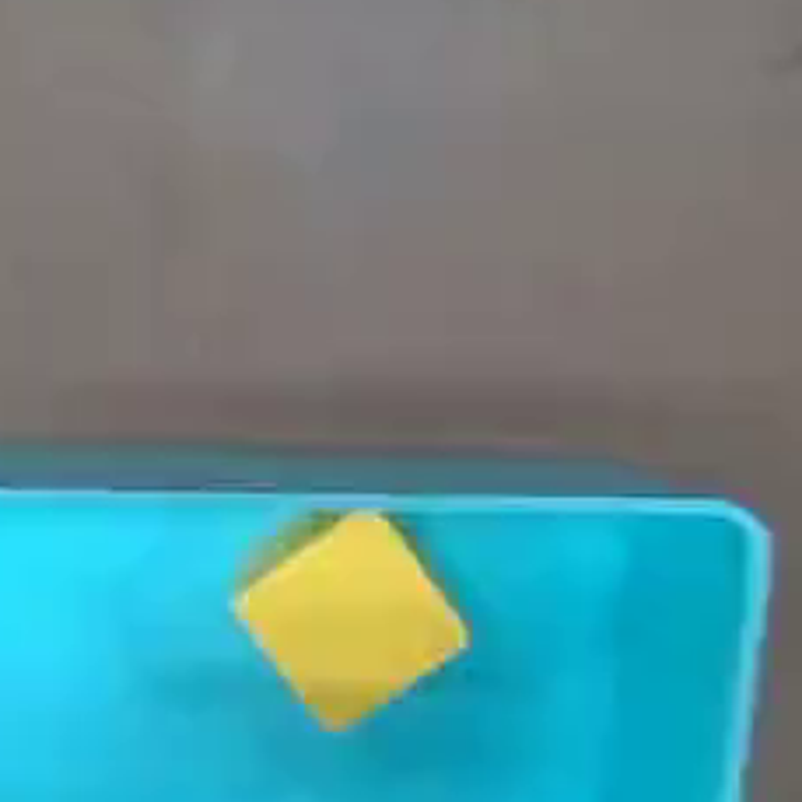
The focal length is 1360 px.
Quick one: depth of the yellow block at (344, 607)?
It's 0.373 m away.
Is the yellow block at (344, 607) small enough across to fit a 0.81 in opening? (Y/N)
N.
